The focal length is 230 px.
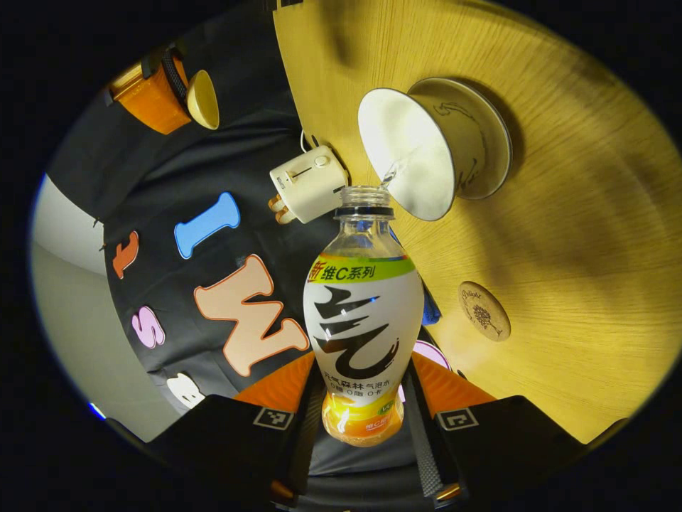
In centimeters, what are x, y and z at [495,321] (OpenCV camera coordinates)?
(17.9, 8.7, 21.2)

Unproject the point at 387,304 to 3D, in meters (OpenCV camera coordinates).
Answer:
(0.017, 0.020, 0.082)

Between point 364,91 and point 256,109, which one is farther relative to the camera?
point 256,109

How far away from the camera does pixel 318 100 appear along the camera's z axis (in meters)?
0.354

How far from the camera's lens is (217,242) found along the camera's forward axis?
72.4cm

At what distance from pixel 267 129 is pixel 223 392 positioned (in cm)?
115.2

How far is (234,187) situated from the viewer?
75.1 cm

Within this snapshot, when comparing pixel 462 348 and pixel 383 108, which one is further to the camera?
pixel 462 348

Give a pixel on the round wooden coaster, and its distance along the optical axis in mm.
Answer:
(484, 311), 227 mm

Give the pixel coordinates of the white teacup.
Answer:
(409, 160)

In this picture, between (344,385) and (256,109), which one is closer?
(344,385)

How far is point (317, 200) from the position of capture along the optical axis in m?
0.522

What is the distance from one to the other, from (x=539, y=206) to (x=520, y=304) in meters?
0.118

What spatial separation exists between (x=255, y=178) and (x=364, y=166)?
0.540 m

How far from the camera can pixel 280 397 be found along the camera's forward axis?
0.080 m

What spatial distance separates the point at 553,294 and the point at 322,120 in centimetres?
51.4

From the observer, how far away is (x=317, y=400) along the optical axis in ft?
0.305

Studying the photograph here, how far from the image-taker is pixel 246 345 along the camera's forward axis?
2.084 feet

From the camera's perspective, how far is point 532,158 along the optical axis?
7.3 centimetres

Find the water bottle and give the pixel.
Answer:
(363, 313)
